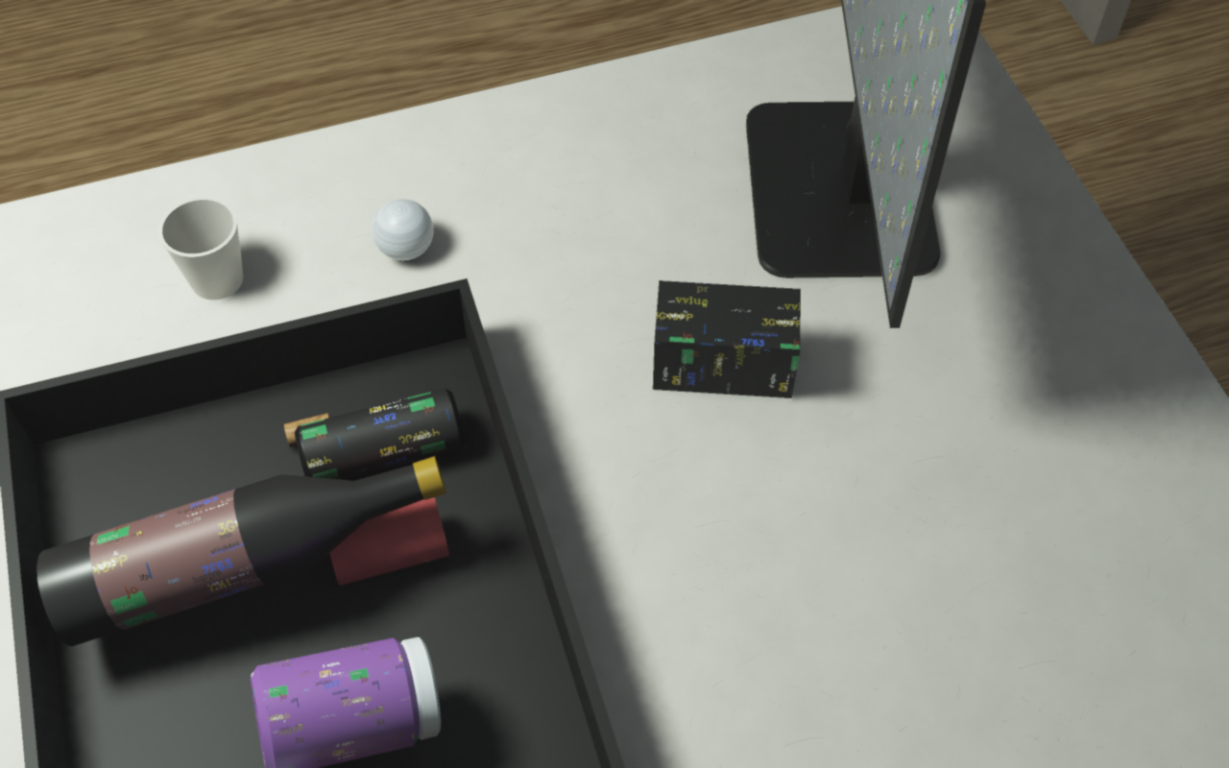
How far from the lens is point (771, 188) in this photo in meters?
1.416

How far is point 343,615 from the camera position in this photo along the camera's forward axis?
3.849 feet

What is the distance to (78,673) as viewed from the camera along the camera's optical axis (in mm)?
1146

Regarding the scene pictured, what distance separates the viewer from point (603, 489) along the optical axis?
1.241 m

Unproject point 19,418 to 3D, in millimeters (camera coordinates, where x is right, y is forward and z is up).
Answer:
(-495, 1230, -28)

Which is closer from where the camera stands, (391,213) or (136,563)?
(136,563)

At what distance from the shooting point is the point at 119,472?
49.13 inches

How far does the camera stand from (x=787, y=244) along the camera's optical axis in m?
1.377

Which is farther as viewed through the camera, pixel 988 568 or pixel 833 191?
pixel 833 191

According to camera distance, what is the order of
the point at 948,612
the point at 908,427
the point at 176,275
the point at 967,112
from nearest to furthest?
1. the point at 948,612
2. the point at 908,427
3. the point at 176,275
4. the point at 967,112

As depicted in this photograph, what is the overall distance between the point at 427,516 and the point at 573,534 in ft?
0.414

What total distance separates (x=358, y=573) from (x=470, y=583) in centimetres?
9.1

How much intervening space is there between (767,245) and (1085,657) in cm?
46.7

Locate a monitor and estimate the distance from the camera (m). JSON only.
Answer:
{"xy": [899, 145], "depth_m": 1.115}

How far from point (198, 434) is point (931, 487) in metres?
0.627

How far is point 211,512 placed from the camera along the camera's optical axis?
43.29 inches

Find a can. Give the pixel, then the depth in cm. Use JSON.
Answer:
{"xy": [380, 436], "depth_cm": 121.0}

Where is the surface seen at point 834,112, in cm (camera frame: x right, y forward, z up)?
(22.0, 147.2, 27.0)

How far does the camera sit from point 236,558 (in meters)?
1.091
